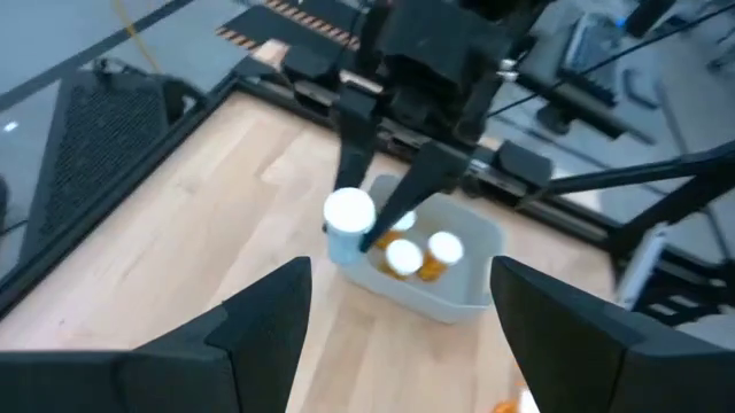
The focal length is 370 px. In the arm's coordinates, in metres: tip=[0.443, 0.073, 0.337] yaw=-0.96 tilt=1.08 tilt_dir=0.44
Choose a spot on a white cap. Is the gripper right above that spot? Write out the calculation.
White cap: pixel (348, 204)
Going straight down, the gripper lands: below the picture
Offset right in the picture ≈ -0.005 m
Offset up in the picture ≈ 0.074 m
Picture right, in the arm's axes = (cos(yaw), sin(yaw)) = (cos(-0.96), sin(-0.96)) = (0.574, -0.819)
Picture up, in the arm's axes = (-sin(yaw), cos(yaw)) = (0.819, 0.574)
Move = offset right · picture right + offset up · picture up = -0.005 · (0.574, -0.819) + 0.074 · (0.819, 0.574) = (0.058, 0.047) m
Target = tip + move = (0.443, 0.073) + (0.058, 0.047) = (0.501, 0.120) m
Distance to move = √(0.058² + 0.047²) = 0.075 m
Lined up (within 0.02 m)? 0.075 ≥ 0.02, so no
